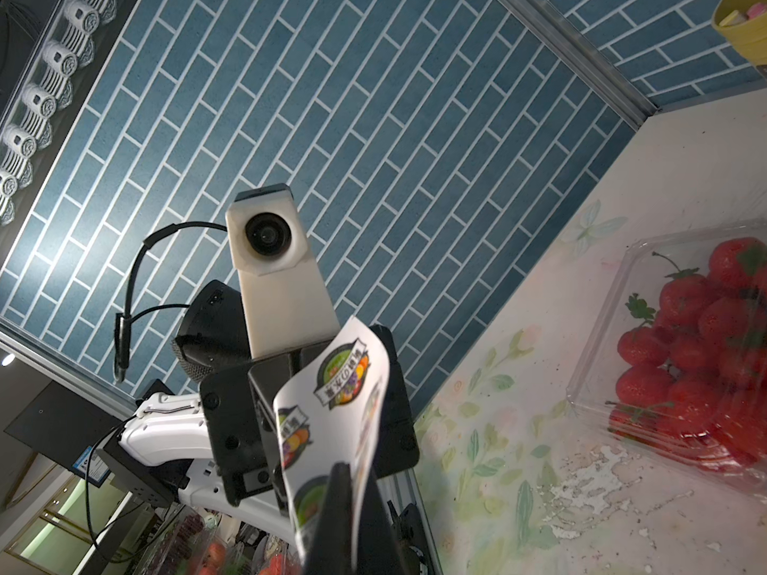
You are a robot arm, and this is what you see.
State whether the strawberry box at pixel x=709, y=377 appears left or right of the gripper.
Right for the strawberry box at pixel x=709, y=377.
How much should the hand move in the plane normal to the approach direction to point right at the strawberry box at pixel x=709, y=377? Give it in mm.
Move the gripper 288 mm right and 109 mm down.
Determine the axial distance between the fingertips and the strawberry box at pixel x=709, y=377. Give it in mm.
159 mm from the fingertips.
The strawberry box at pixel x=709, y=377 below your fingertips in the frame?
No.
